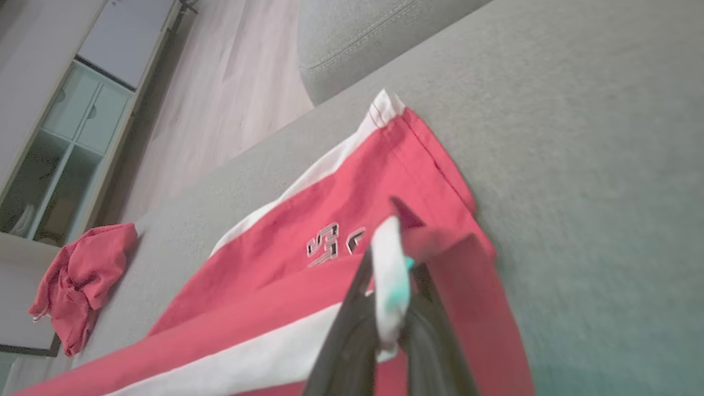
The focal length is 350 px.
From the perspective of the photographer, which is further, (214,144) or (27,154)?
(27,154)

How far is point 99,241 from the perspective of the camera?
51.3cm

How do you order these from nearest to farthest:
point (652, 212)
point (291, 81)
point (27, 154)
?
point (652, 212)
point (291, 81)
point (27, 154)

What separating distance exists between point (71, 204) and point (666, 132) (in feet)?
7.80

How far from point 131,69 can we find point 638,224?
2.68 m

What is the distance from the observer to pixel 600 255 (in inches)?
5.12

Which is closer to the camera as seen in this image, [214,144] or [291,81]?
[291,81]

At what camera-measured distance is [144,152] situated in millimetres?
2225

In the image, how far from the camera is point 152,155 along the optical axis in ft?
6.90

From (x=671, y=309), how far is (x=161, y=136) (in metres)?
2.36

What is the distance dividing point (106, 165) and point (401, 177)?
2.26 m

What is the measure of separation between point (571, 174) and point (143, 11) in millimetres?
2963

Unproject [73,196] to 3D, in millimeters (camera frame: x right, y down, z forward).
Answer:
(-1434, -6, 1938)

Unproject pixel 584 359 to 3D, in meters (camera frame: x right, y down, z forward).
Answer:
(0.087, 0.061, 0.120)

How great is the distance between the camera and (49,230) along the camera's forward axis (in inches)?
72.23

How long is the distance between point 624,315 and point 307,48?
0.48 m

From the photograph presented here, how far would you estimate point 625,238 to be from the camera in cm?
12.7

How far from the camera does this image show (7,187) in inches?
67.20

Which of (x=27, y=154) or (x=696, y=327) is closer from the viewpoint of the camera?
(x=696, y=327)

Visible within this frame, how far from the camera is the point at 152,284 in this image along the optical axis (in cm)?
41.7

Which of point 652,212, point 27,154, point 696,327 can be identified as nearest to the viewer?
point 696,327

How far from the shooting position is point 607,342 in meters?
0.12

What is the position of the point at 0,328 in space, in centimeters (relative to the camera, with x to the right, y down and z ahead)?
(-163.8, 60.8, 169.3)
